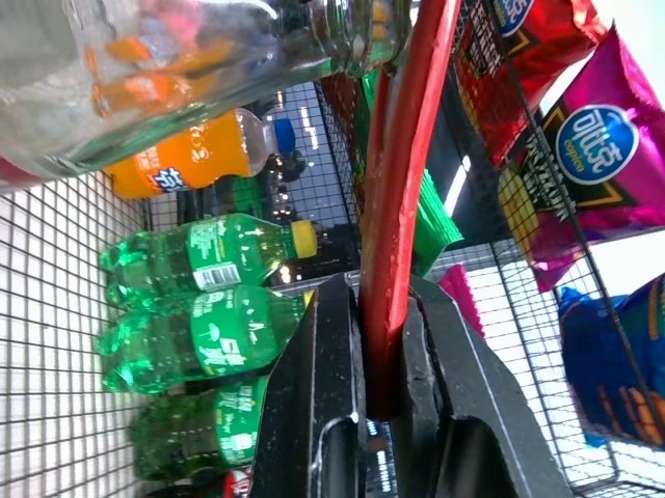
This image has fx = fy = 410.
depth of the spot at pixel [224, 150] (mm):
344
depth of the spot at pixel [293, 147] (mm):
370
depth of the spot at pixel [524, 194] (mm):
366
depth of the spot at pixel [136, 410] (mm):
332
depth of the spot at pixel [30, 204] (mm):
239
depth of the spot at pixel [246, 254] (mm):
323
